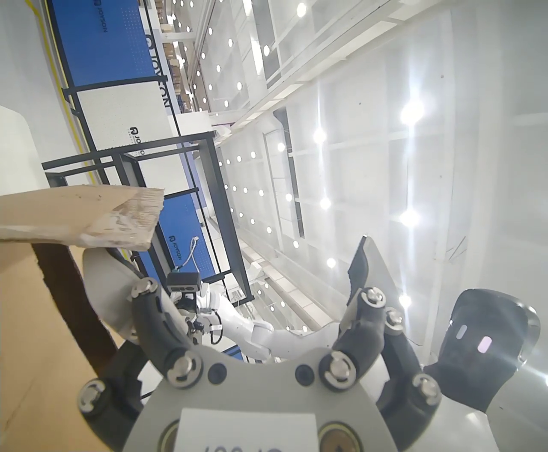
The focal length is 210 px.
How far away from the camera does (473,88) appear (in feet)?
8.368

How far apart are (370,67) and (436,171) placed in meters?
2.163

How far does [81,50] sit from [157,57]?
0.817 metres

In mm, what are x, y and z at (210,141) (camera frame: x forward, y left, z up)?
(804, 202, 347)

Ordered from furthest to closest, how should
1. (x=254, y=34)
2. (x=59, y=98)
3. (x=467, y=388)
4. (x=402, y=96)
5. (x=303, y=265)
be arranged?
(x=303, y=265) > (x=254, y=34) > (x=402, y=96) > (x=59, y=98) > (x=467, y=388)

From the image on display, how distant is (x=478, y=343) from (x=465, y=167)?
12.391ft

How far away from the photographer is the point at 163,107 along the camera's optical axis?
251.9 cm

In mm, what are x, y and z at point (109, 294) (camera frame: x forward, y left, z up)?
(79, 60, -26)

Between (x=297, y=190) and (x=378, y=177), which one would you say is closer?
(x=378, y=177)

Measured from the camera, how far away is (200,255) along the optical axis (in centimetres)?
317.8

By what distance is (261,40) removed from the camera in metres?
4.479

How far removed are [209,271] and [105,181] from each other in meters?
1.872

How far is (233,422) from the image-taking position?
0.048 metres

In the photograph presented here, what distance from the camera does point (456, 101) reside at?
2745mm

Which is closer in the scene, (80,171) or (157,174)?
(80,171)

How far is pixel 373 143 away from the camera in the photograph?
3814mm

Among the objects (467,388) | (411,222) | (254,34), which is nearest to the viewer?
(467,388)

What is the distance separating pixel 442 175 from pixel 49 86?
17.158ft

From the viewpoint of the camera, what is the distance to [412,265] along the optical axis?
12.846 feet

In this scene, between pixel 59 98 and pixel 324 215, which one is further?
pixel 324 215

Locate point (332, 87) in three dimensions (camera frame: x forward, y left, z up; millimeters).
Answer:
(4093, -1458, 2912)

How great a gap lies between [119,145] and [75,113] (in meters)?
0.547

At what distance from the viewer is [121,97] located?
2.317 meters
